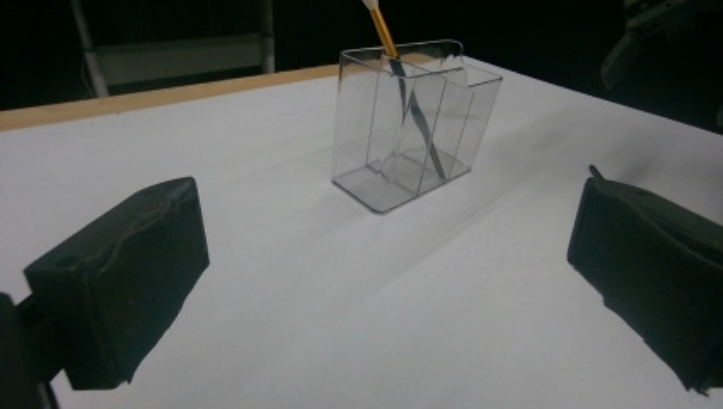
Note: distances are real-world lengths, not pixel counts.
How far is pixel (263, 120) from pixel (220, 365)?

27.5 cm

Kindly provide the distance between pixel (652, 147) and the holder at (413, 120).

36.9 cm

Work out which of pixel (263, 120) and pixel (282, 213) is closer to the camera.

pixel (282, 213)

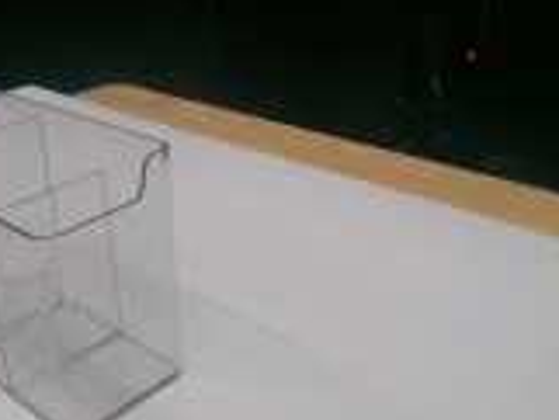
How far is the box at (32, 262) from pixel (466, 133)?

201.0 cm

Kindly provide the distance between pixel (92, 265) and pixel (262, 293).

13.2 cm

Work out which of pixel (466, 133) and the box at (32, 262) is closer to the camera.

the box at (32, 262)

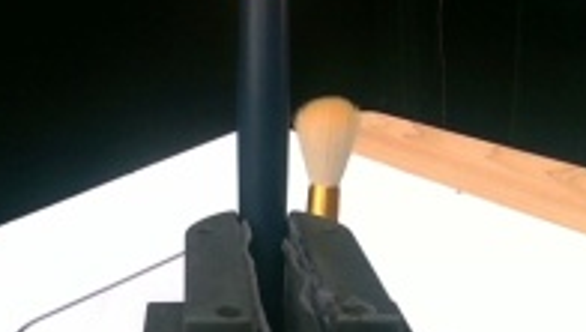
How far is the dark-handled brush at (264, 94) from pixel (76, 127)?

107.5 cm

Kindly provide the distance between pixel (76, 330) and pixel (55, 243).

26.2 cm

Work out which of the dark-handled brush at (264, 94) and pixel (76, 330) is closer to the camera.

the dark-handled brush at (264, 94)

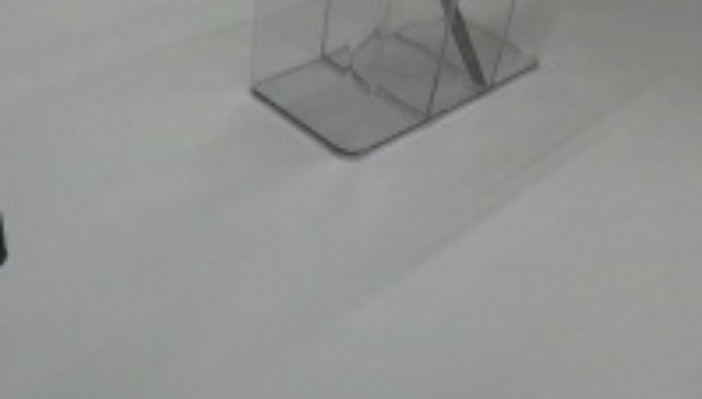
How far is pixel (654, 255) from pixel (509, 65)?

10.6 cm

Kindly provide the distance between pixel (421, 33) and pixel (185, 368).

13.6 cm

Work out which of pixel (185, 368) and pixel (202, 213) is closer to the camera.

pixel (185, 368)

